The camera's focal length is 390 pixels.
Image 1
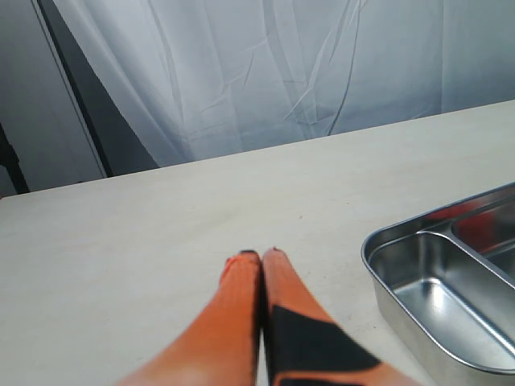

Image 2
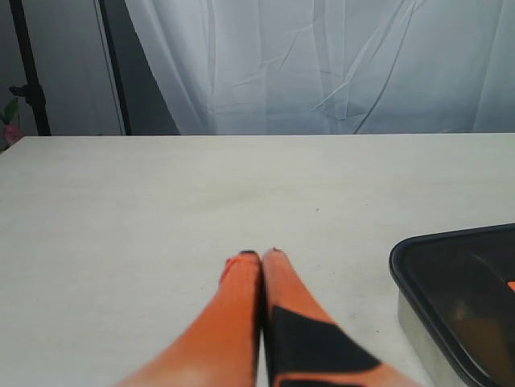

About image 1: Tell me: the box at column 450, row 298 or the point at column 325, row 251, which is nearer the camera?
The box at column 450, row 298 is the nearer one.
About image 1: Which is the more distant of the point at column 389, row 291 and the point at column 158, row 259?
It's the point at column 158, row 259.
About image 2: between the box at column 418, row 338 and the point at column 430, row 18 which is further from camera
Farther: the point at column 430, row 18
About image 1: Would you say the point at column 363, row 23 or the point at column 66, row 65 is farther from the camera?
The point at column 66, row 65 sits farther back.
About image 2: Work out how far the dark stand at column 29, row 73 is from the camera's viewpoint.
28 in or so.
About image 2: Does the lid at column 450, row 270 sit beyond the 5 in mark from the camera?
Yes.
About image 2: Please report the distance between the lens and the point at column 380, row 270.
15 in.
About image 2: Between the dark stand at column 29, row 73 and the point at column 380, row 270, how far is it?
Around 26 in, point to point.
